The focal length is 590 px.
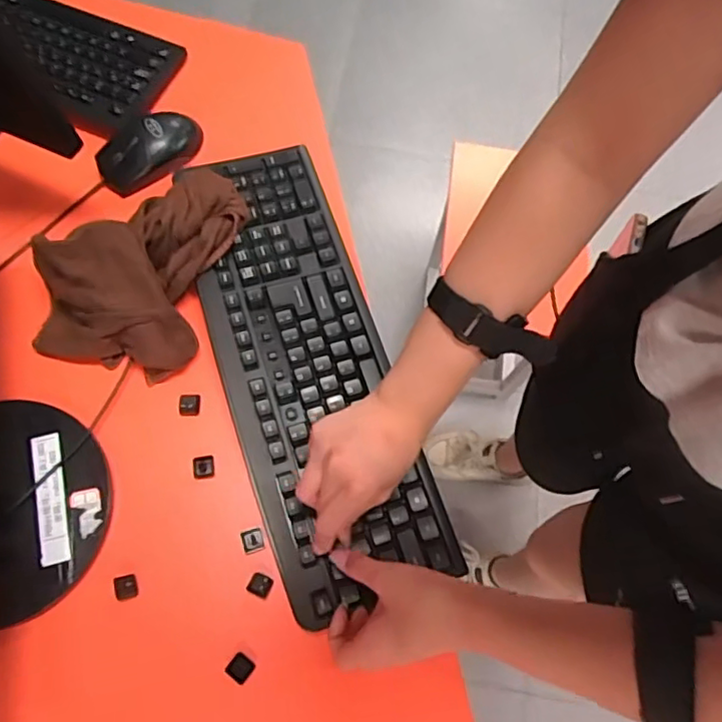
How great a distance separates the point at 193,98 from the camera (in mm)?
652

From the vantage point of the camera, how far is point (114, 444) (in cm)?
50.6

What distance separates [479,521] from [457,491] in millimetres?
83

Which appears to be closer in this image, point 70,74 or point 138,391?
point 138,391

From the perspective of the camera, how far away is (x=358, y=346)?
0.530 m

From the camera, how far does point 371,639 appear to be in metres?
0.398

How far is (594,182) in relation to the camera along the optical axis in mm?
323

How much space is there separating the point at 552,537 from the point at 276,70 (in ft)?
2.135

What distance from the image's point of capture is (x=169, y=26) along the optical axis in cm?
68.2

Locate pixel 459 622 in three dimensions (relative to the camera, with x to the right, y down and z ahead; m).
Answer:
(0.059, 0.159, 0.357)

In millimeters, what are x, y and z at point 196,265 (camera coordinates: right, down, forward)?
(-150, -87, 537)

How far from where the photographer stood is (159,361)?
20.12 inches

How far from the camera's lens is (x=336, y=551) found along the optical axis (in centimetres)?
44.7

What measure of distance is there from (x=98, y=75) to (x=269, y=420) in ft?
1.461

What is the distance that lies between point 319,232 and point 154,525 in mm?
305

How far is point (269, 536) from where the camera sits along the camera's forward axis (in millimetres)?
475

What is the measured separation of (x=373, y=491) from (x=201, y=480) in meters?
0.172

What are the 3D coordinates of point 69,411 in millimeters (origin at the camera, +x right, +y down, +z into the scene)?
(-257, 44, 516)

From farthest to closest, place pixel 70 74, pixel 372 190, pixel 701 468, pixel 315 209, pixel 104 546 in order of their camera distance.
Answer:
pixel 372 190 → pixel 70 74 → pixel 315 209 → pixel 104 546 → pixel 701 468

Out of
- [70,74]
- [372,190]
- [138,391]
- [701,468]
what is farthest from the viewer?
[372,190]

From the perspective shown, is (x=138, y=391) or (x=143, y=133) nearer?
(x=138, y=391)

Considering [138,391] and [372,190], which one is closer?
[138,391]

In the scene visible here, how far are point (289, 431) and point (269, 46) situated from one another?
455mm
